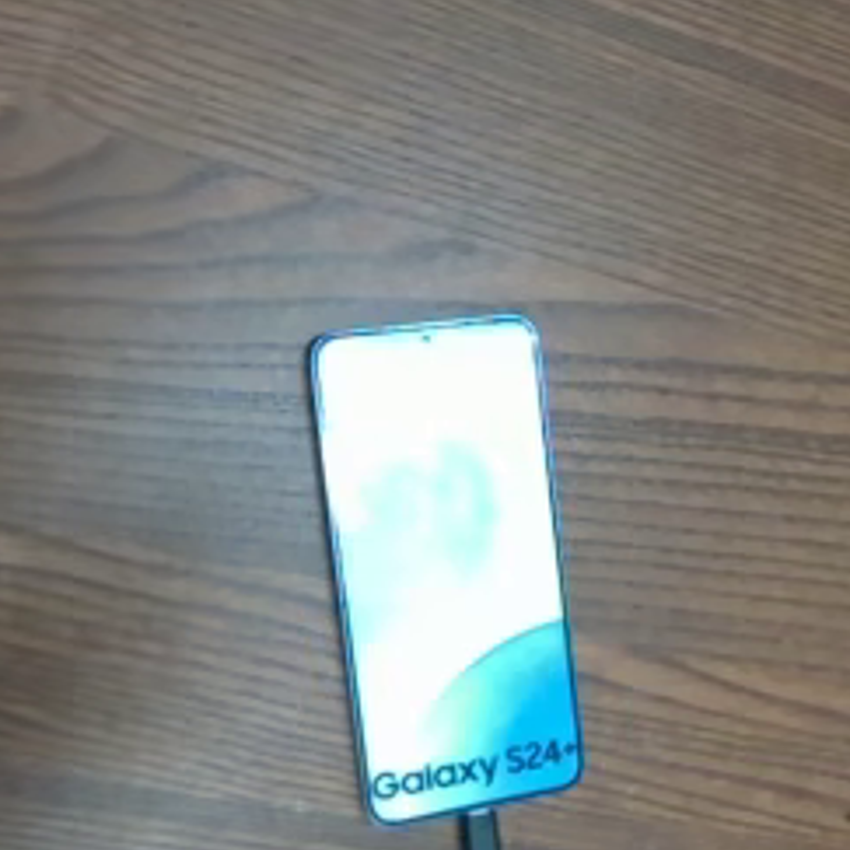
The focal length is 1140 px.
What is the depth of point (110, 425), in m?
0.343
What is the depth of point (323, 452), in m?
0.353
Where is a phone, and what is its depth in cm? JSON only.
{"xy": [428, 386], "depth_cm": 36.0}
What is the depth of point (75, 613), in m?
0.342
